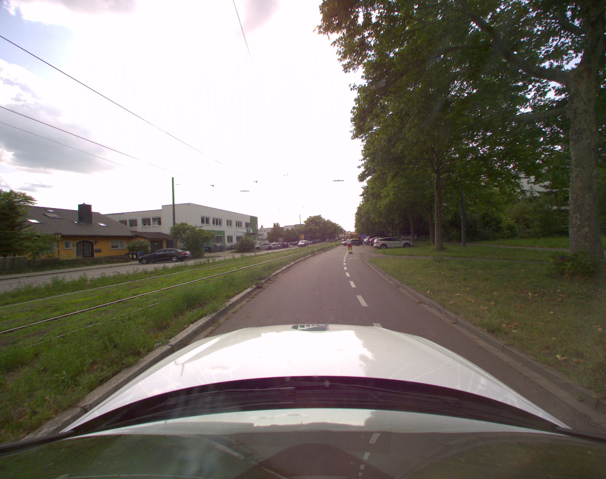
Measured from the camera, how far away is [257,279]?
8044 millimetres

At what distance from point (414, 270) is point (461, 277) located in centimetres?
204

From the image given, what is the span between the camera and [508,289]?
211 inches

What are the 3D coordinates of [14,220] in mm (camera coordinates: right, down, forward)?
(-24830, -1459, 19257)

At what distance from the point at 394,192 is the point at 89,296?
83.6 ft

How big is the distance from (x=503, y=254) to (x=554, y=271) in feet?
29.3

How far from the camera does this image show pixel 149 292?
7.54 meters

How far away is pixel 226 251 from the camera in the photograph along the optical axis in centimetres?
4426

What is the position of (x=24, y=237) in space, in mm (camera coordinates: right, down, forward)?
(-23949, -15, 19239)

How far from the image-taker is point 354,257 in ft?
57.9

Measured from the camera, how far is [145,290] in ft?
25.4

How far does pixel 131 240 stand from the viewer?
111ft

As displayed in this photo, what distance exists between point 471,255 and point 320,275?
981 centimetres

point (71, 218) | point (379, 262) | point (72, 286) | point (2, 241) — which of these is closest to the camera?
point (72, 286)

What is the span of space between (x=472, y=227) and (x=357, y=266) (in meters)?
27.4

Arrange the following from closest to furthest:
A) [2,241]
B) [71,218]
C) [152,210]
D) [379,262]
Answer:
[379,262] < [2,241] < [71,218] < [152,210]

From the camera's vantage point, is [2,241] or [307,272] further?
[2,241]

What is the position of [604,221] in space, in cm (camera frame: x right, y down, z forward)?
(2528, -139, 1927)

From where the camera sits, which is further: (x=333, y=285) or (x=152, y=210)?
(x=152, y=210)

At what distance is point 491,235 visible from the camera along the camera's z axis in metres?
27.8

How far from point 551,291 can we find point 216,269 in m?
13.8

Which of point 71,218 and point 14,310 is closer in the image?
point 14,310

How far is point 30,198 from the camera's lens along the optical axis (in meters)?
21.2
